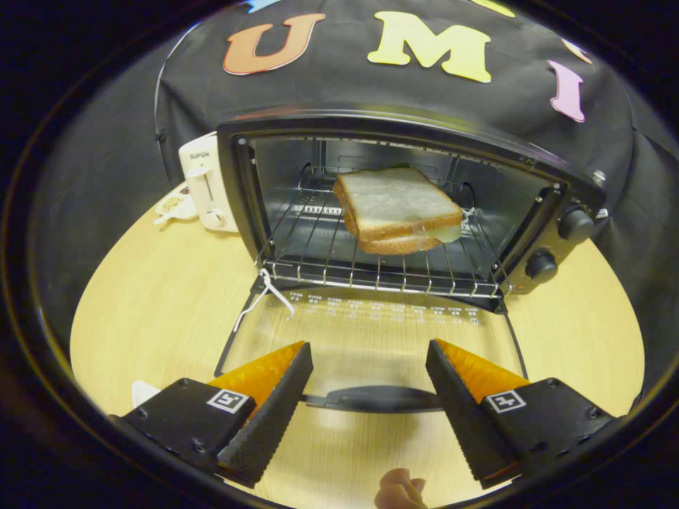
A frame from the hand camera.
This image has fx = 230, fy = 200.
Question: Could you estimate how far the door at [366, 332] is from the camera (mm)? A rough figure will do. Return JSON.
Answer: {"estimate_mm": 206}

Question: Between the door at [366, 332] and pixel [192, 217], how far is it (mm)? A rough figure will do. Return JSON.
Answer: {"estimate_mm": 367}

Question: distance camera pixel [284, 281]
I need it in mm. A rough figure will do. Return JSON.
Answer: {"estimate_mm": 222}

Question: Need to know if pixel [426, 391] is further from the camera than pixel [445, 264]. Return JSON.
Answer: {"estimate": false}

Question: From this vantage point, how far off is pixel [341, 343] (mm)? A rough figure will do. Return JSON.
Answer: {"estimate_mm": 198}

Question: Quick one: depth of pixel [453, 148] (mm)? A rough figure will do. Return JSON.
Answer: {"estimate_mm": 121}

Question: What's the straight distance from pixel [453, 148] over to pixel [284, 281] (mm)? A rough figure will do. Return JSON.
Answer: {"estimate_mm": 194}

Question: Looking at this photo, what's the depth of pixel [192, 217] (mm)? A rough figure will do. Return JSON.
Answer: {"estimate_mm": 355}

